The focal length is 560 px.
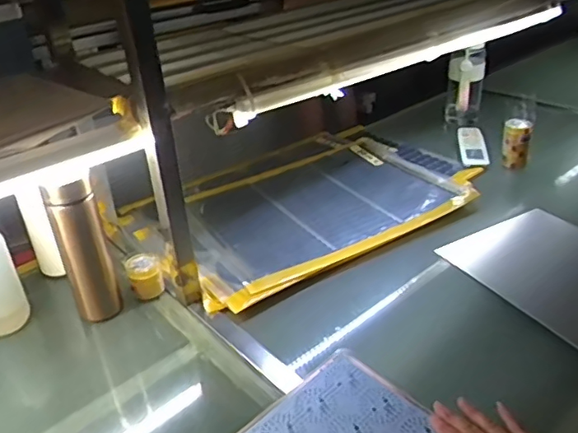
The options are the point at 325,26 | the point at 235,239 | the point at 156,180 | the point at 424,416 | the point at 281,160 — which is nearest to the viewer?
the point at 424,416

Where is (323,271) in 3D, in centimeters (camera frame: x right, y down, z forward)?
(5.4, 8.7, 88.8)

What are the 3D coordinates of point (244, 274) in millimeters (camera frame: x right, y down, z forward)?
(-71, 92, 885)

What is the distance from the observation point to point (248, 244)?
3.242 feet

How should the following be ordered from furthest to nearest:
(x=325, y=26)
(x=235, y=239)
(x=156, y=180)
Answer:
(x=325, y=26) > (x=235, y=239) > (x=156, y=180)

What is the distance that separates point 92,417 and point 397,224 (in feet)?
1.89

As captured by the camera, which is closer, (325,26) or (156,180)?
(156,180)

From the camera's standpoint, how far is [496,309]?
2.826 feet

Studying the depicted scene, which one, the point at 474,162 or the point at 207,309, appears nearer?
the point at 207,309

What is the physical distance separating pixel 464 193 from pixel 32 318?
2.521 ft

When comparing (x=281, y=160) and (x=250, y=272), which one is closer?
(x=250, y=272)

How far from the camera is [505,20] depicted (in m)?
1.04

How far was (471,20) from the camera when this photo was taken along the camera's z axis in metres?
1.01

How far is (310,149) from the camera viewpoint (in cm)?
133.9

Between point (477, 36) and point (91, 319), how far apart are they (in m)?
0.81

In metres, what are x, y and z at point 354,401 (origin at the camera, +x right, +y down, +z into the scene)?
(0.078, 0.221, 0.667)

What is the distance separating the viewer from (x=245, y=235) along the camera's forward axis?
1.02m

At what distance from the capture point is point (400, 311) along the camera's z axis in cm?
98.7

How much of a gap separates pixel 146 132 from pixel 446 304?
1.785ft

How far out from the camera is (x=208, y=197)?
1080 mm

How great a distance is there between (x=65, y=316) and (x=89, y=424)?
322 millimetres

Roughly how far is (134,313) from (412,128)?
0.85 metres

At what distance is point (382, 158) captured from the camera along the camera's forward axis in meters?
1.25
